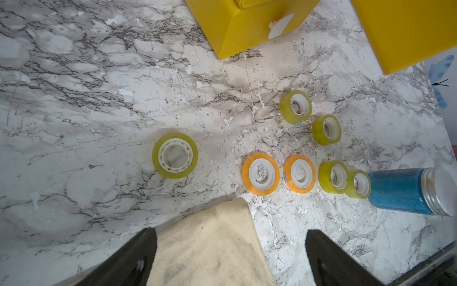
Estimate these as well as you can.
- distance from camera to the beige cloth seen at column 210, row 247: 7.1 in
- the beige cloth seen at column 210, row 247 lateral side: left
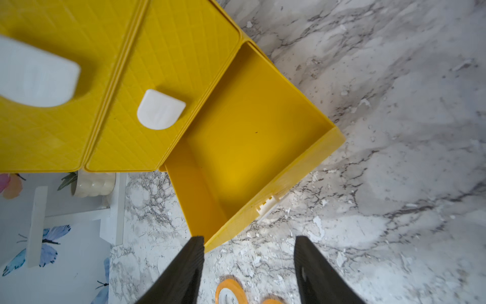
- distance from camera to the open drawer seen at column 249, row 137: 8.9 in
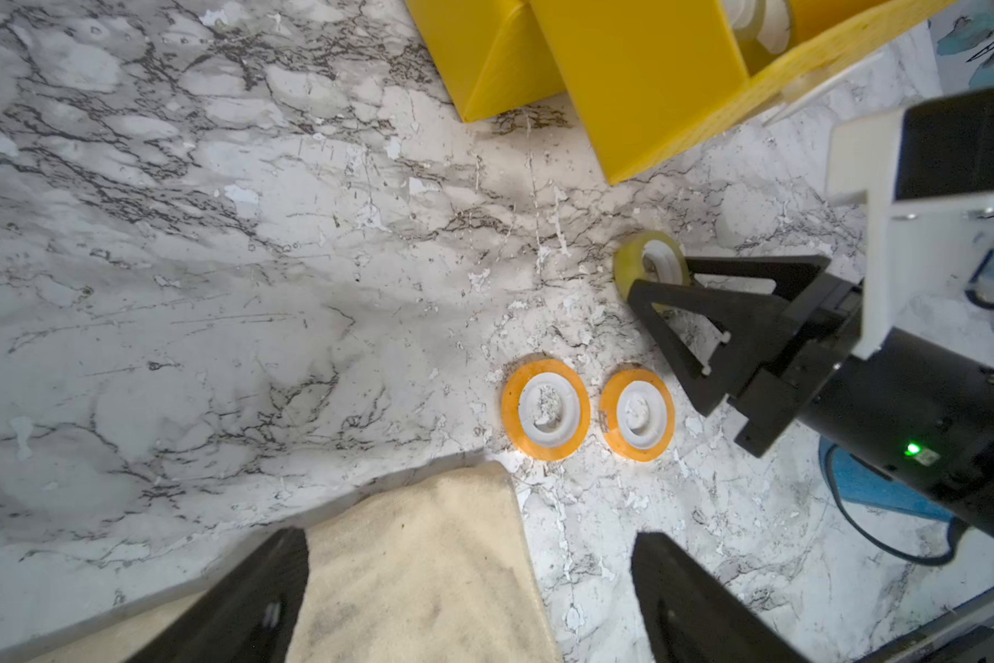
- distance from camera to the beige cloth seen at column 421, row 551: 7.1 in
